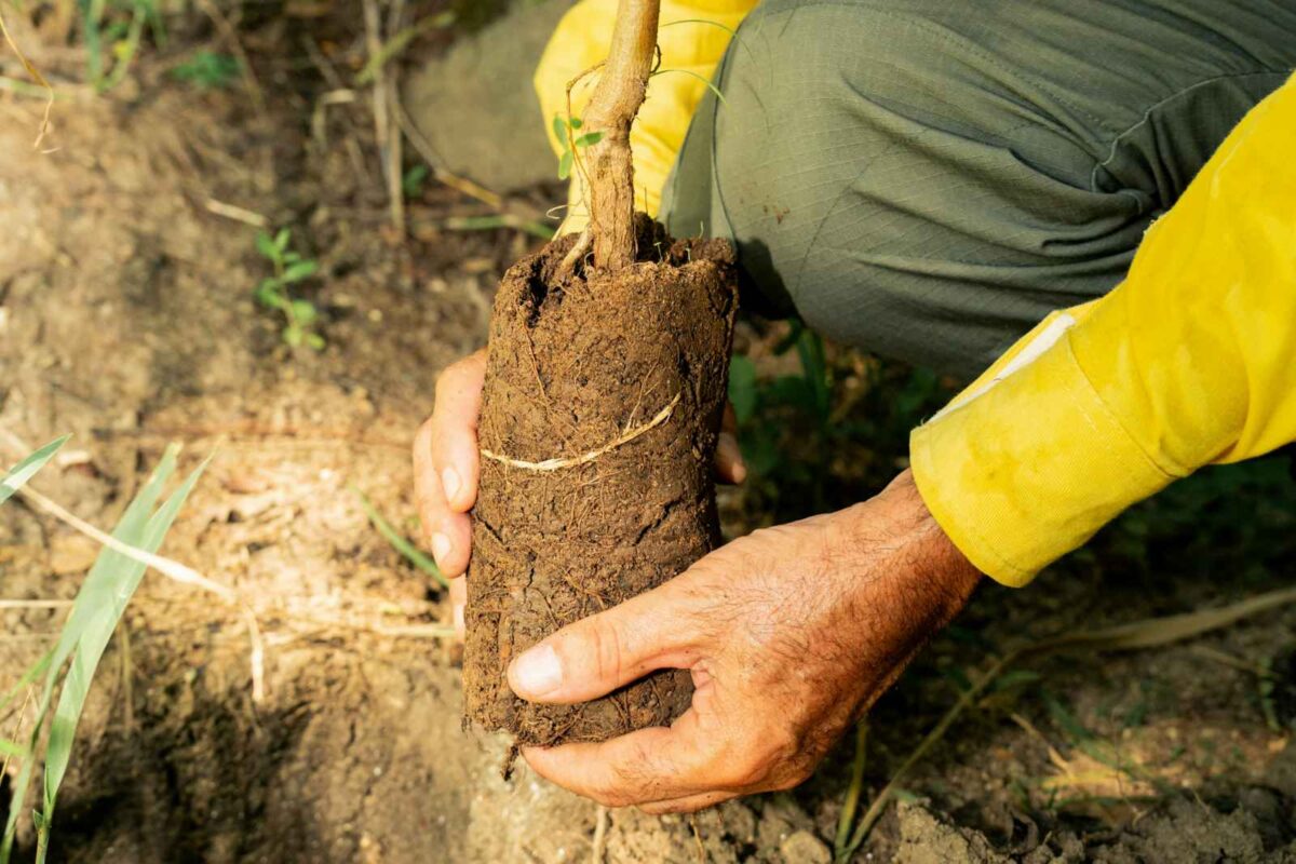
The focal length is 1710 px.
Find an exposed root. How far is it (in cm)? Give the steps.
Position in the image: (592, 453)
Edges: (486, 457), (678, 403)
Size in pixels = √((678 − 486)² + (457 − 403)²) = 199 px
True size ≈ 7.4 cm
Depth = focal length × true size ÷ size in pixels = 1710 × 7.4 ÷ 199 = 63.6 cm
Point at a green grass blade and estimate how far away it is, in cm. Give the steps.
Position in the image: (96, 637)
Edges: (38, 859), (208, 459)
Size in pixels = √((208 − 38)² + (859 − 459)²) = 435 px
True size ≈ 15.2 cm
Depth = focal length × true size ÷ size in pixels = 1710 × 15.2 ÷ 435 = 59.8 cm
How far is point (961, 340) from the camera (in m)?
0.734
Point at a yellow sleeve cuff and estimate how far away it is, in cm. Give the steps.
Position in the image: (1029, 467)
Edges: (931, 511), (1120, 422)
Size in pixels = √((1120 − 931)² + (511 − 422)²) = 209 px
True size ≈ 7.2 cm
Depth = focal length × true size ÷ size in pixels = 1710 × 7.2 ÷ 209 = 58.9 cm
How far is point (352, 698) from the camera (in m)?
0.756
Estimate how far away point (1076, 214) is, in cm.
67.1
